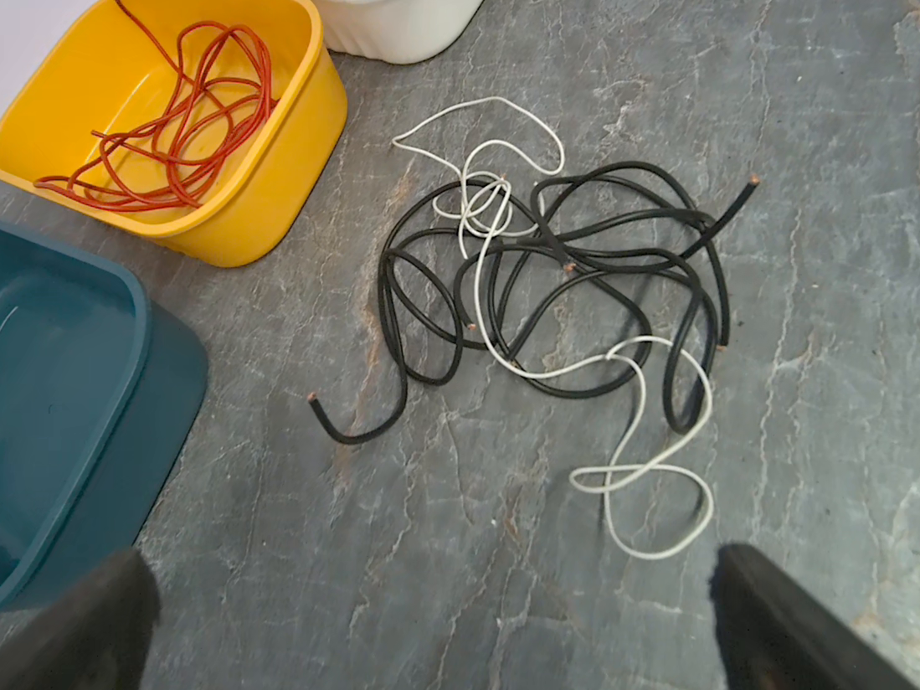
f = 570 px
Looking down from my wrist, is the teal bin at pixel [5, 397] off to my left? Return a boolean.
Answer:
true
How far should I advance the hand so its fingertips are level with the teal bin at pixel [5, 397]? Roughly is fine. Say it as you would aloud.
Answer:
twenty-four centimetres
